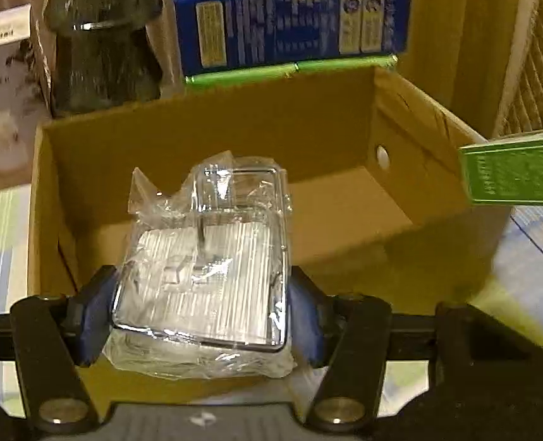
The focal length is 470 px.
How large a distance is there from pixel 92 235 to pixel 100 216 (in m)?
0.022

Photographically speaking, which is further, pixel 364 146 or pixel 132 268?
pixel 364 146

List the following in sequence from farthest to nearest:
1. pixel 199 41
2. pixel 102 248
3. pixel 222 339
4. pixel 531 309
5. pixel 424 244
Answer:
pixel 199 41, pixel 102 248, pixel 531 309, pixel 424 244, pixel 222 339

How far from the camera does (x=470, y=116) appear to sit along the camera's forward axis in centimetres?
106.0

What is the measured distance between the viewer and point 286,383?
0.327 metres

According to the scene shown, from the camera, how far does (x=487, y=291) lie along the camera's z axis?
40.5 centimetres

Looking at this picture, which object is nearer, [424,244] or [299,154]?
[424,244]

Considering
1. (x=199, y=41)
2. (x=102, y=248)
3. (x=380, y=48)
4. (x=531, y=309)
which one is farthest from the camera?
(x=380, y=48)

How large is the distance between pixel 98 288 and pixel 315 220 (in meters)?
0.372

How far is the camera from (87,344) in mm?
99

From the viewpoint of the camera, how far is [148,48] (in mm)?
489

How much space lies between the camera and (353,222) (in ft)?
1.564

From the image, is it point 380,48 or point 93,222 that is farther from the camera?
point 380,48

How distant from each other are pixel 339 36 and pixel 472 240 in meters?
0.309

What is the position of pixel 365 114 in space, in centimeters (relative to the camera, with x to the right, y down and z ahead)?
(10.1, -10.9, 48.1)

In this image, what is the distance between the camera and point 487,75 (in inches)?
39.43

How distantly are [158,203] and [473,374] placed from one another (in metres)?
0.117

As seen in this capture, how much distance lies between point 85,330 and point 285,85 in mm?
365

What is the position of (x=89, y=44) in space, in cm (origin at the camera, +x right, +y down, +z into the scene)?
(-18.4, -17.9, 43.2)

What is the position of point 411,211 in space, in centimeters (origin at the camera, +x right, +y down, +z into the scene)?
(14.4, -0.7, 47.1)

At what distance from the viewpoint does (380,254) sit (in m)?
0.277

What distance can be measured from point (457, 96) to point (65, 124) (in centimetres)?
89.1

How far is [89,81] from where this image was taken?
1.477 ft
